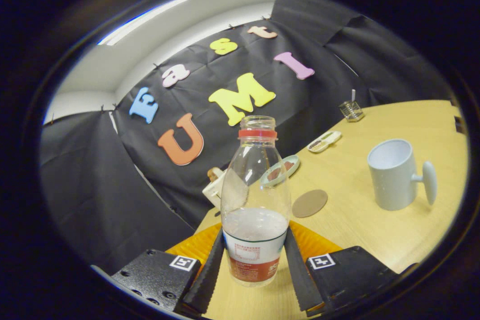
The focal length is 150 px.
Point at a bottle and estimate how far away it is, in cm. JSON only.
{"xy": [255, 195], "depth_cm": 10.1}
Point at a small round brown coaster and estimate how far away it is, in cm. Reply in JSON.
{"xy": [309, 202], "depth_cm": 29.3}
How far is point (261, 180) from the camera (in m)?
0.10
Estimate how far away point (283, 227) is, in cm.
10.6
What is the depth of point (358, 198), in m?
0.20
